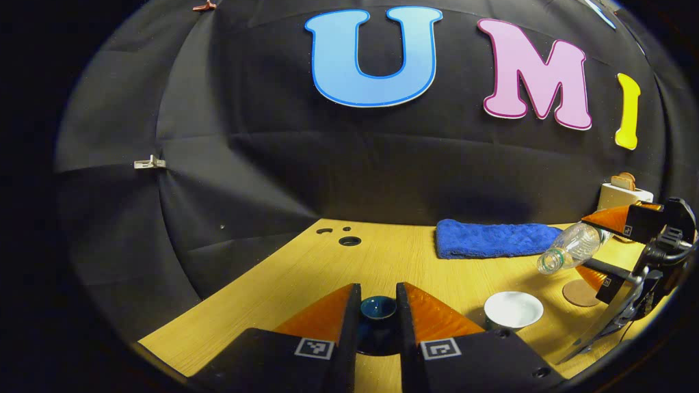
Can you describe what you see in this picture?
Your gripper holds a dark blue cup over a wooden table, while another gripper at the right holds a clear bottle near a white bowl and a blue cloth, in front of a black backdrop with colourful letters.
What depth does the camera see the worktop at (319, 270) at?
~38.3 centimetres
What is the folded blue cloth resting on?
The blue cloth is resting on the wooden table.
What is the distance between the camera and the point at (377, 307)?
~12.1 centimetres
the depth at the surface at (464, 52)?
~32.5 centimetres
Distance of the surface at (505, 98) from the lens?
~33.7 centimetres
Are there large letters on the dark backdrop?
Yes, there are.
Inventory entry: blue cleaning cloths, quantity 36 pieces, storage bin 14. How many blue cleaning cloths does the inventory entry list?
36 pieces
